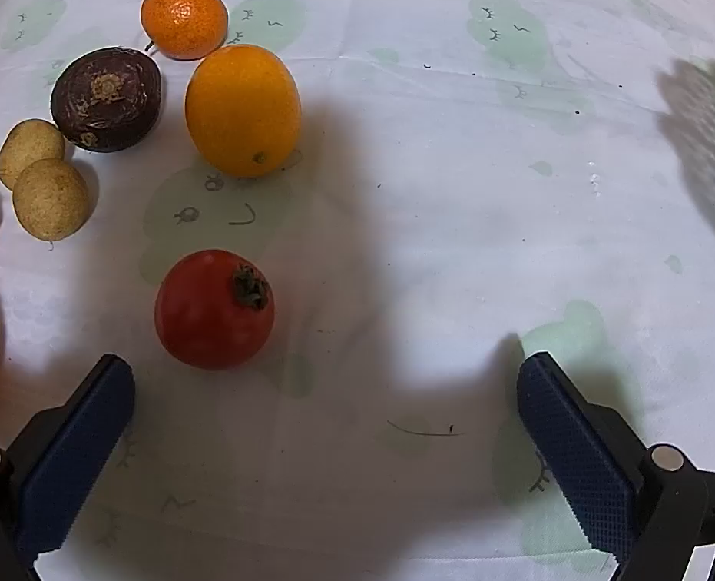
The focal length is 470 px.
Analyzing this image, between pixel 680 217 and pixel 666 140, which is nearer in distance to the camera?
pixel 680 217

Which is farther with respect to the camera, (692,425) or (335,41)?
(335,41)

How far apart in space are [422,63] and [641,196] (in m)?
0.10

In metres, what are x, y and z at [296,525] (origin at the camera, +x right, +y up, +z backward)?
(-0.013, -0.055, -0.100)

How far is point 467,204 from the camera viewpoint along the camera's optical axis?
146 millimetres

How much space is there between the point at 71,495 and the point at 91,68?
141 mm

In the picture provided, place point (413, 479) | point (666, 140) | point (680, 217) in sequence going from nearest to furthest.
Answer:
1. point (413, 479)
2. point (680, 217)
3. point (666, 140)

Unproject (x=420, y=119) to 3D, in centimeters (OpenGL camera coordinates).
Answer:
(2.4, 6.2, -16.4)

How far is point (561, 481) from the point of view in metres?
0.09

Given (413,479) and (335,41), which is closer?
(413,479)

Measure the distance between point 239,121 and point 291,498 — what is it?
10.1cm

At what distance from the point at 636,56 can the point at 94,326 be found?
27.8cm

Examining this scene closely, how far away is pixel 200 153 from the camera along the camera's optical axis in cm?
13.8

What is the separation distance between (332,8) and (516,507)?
0.22 metres

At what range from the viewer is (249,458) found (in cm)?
10.7

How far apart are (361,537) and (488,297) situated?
0.07 metres

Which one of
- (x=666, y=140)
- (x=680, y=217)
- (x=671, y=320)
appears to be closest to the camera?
(x=671, y=320)

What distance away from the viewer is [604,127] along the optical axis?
169 mm

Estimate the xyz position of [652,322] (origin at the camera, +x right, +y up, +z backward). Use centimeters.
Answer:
(9.2, -1.3, -12.7)

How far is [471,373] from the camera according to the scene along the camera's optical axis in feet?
0.39

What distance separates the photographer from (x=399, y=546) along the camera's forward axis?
99mm

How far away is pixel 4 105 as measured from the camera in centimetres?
16.3

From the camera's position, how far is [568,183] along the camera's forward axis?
152 mm
